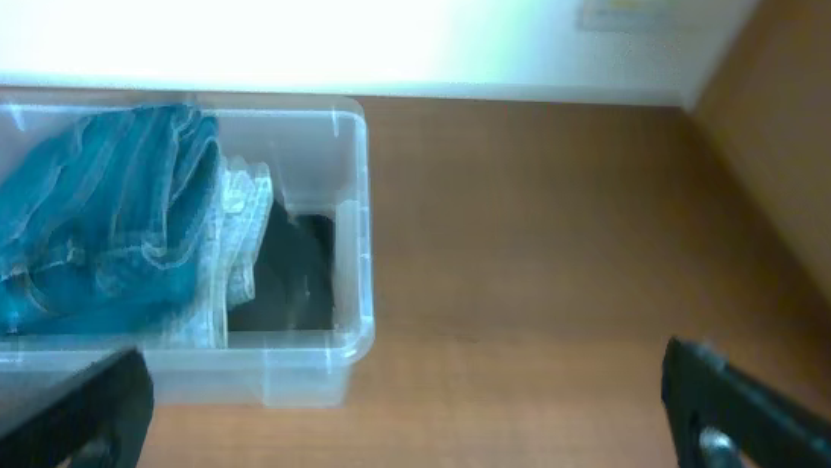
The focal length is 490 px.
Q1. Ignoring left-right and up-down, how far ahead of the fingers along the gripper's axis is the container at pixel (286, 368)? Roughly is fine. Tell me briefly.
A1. Roughly 7in.

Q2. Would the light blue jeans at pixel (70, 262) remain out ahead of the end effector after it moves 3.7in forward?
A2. yes

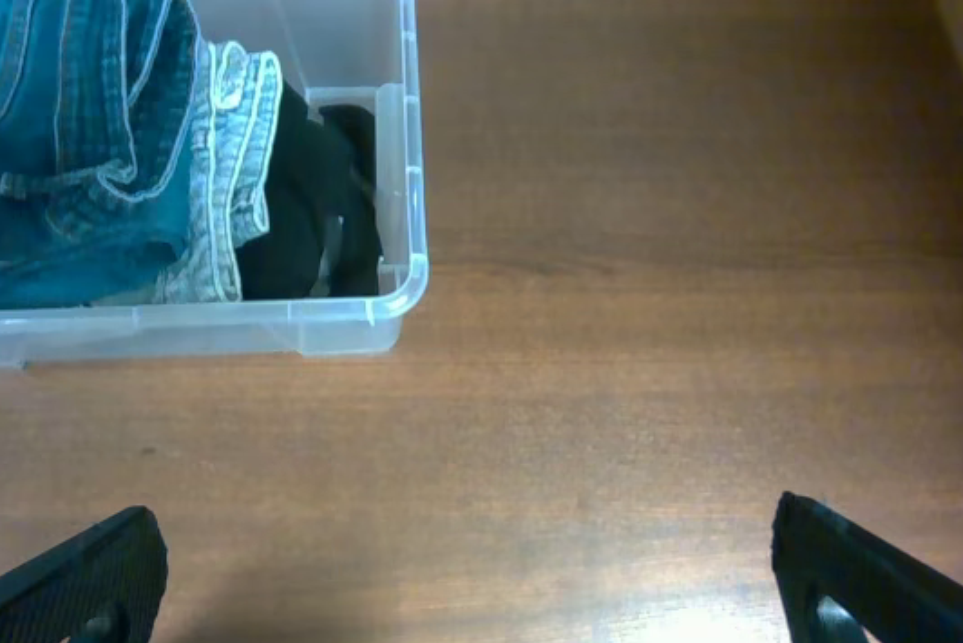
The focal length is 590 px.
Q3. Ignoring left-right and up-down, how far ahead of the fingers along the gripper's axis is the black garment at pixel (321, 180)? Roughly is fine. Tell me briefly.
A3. Roughly 13in.

